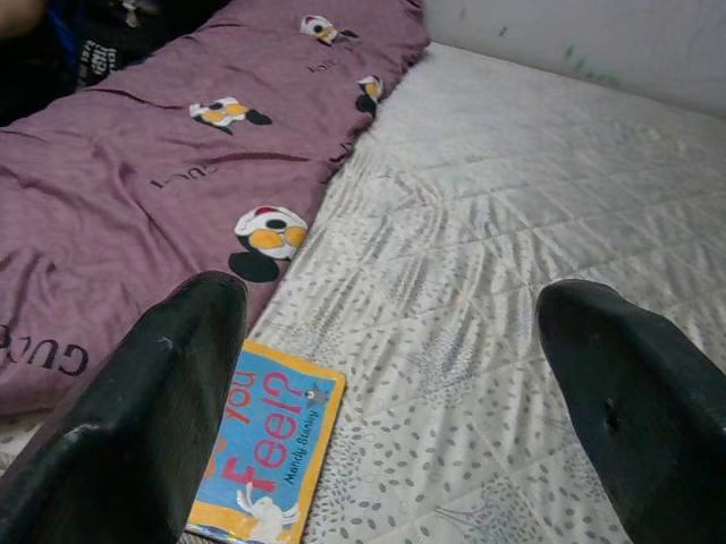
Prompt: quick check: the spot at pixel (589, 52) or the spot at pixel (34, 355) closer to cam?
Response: The nearer one is the spot at pixel (34, 355).

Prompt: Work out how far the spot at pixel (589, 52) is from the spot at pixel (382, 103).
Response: It's about 667 mm.

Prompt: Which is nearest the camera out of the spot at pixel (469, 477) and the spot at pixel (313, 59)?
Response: Should be the spot at pixel (469, 477).

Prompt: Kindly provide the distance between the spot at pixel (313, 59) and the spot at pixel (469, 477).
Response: I get 883 mm.

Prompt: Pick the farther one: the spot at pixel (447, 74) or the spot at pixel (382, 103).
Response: It's the spot at pixel (447, 74).

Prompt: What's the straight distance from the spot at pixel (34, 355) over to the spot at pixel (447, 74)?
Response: Around 1031 mm.

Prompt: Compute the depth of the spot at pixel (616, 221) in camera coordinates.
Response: Maybe 741 mm.

